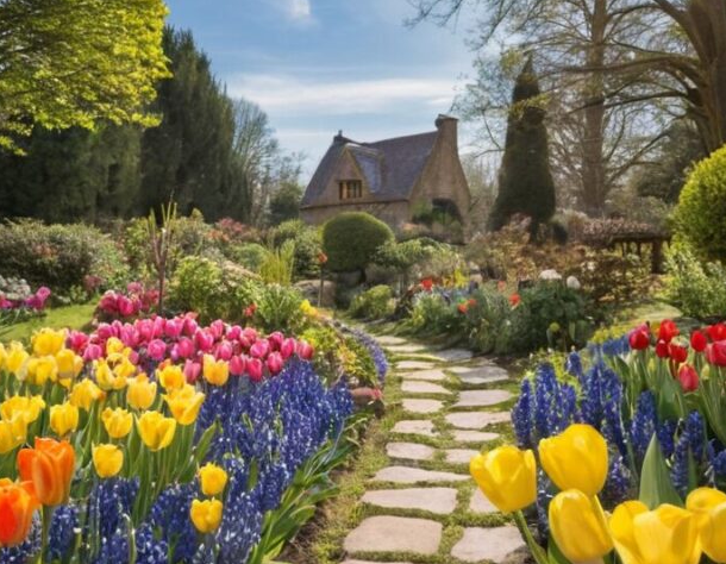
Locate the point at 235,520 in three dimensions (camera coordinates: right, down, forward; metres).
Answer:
(-0.35, 0.66, 2.21)

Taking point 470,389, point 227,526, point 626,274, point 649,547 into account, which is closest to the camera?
point 649,547

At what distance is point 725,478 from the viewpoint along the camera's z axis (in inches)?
111

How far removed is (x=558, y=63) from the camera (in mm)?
15769

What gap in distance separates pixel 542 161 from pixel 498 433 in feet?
63.1

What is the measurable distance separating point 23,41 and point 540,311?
25.5ft

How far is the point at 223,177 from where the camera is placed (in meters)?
31.2

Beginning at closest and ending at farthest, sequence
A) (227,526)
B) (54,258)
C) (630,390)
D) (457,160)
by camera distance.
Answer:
1. (227,526)
2. (630,390)
3. (54,258)
4. (457,160)

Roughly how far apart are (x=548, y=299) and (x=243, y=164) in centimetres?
2560

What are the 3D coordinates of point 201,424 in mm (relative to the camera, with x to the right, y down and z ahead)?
(-669, 590, 3312)

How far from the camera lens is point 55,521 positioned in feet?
6.28

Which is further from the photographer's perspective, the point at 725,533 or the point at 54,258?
the point at 54,258

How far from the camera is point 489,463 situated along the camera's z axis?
4.30ft

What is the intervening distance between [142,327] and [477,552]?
1833mm

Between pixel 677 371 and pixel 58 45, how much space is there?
984cm

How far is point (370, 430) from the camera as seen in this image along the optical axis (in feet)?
18.0

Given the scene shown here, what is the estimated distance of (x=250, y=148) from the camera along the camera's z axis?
1569 inches

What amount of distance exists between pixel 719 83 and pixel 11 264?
39.2 feet

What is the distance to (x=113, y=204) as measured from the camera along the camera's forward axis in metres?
26.1

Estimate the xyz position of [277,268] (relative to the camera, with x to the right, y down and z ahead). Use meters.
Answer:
(-1.10, -0.17, 10.42)

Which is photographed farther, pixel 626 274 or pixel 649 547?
pixel 626 274

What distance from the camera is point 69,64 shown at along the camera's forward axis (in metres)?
11.4

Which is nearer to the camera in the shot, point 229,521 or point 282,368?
point 229,521
